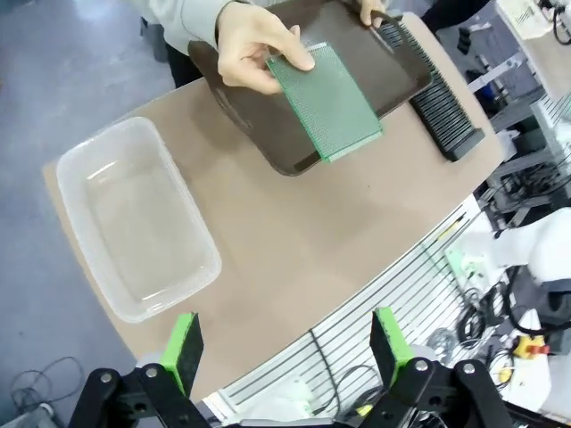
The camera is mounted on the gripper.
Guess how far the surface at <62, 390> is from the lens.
Maybe 1143 millimeters.

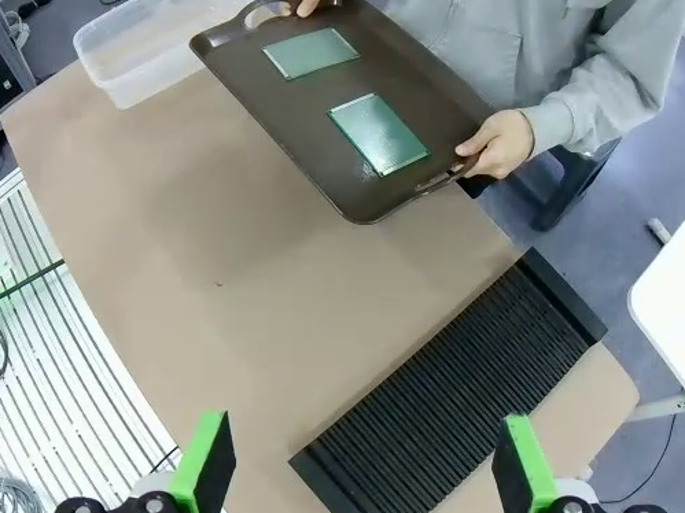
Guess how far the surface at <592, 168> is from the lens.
Maybe 1450 millimeters.

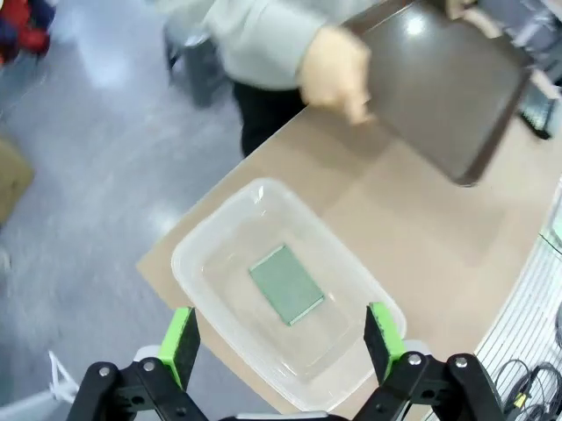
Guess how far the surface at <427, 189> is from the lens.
Maybe 586 millimeters.

